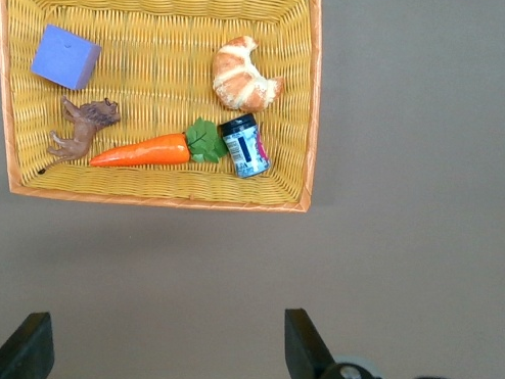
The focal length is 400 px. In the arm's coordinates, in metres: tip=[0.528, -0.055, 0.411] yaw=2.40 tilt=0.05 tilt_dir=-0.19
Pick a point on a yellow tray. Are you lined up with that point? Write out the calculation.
Yellow tray: pixel (162, 189)
Spot straight below the gripper: (199, 174)
Error right in the image ≈ -0.049 m
Error up in the image ≈ -0.015 m
Image right, in the arm's axes = (cos(yaw), sin(yaw)) = (cos(2.40), sin(2.40)) = (-0.737, 0.675)
Image up, in the arm's axes = (-sin(yaw), cos(yaw)) = (-0.675, -0.737)
Move = error right × image right + error up × image up = -0.049 × (-0.737, 0.675) + (-0.015) × (-0.675, -0.737) = (0.046, -0.022) m
Target = tip + move = (0.528, -0.055) + (0.046, -0.022) = (0.574, -0.077) m
Distance to move = √(0.046² + (-0.022)²) = 0.051 m
Lined up (within 0.02 m)? 0.051 ≥ 0.02, so no
